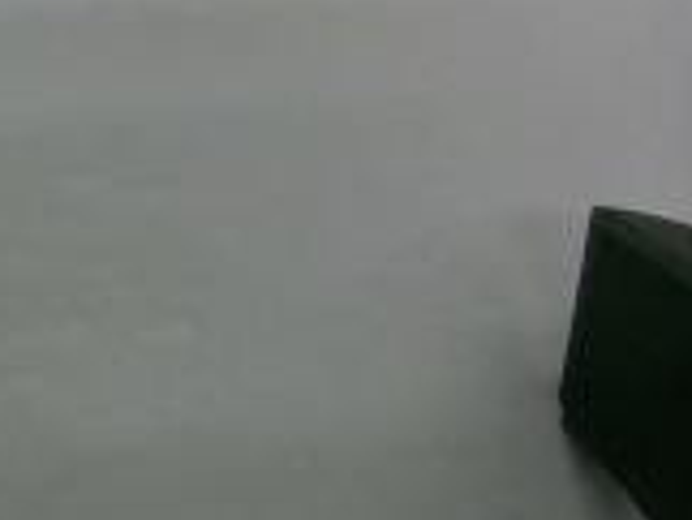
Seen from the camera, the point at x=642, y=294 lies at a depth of 8.7 cm.
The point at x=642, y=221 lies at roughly 9.3 cm from the camera.
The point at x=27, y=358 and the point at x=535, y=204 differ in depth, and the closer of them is the point at x=27, y=358.
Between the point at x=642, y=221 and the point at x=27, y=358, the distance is 6.4 cm.
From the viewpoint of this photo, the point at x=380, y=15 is 13.2 cm away.
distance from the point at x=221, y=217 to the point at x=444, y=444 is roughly 3.6 cm
